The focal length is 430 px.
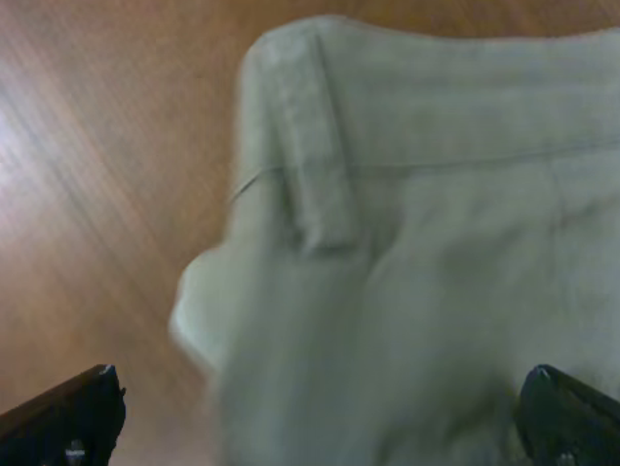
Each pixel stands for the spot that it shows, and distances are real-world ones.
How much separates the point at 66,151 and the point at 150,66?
0.044 metres

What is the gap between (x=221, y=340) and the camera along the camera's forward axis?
0.501ft

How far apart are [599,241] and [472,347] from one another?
6.1 centimetres

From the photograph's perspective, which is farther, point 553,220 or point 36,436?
point 553,220

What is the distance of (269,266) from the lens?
15.4cm

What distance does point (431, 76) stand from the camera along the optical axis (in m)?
0.158

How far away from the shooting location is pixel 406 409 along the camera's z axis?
150 millimetres

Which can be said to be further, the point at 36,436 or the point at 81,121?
the point at 81,121

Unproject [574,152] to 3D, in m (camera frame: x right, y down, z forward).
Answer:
(0.098, -0.030, 0.155)

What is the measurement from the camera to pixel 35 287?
158mm

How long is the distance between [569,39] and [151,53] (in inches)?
6.22

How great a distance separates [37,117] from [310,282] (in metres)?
0.120

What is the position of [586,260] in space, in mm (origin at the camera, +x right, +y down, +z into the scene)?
(100, 10, 152)

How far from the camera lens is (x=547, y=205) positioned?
153 mm

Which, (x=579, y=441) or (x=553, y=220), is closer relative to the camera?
(x=579, y=441)

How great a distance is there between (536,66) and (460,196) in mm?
57

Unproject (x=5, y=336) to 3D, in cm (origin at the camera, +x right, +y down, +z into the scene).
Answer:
(-11.0, 3.8, 15.7)

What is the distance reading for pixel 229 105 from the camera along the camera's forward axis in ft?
0.526

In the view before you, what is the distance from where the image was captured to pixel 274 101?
158mm

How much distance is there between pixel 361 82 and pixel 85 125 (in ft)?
0.343

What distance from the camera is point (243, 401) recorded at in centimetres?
15.1
